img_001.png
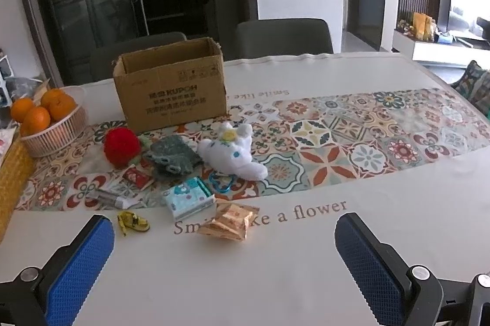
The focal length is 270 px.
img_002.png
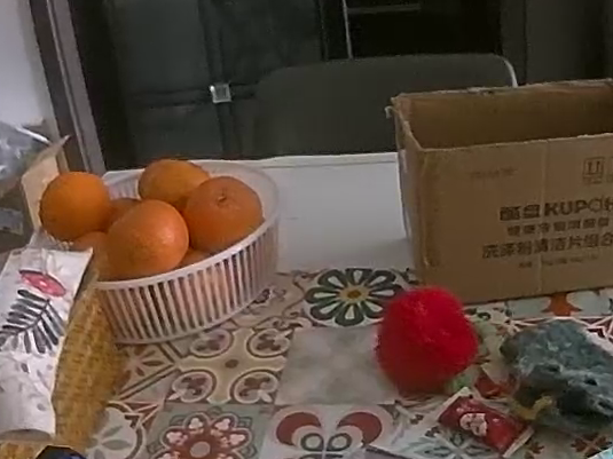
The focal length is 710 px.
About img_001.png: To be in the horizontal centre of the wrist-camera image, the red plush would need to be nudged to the right.
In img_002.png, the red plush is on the right.
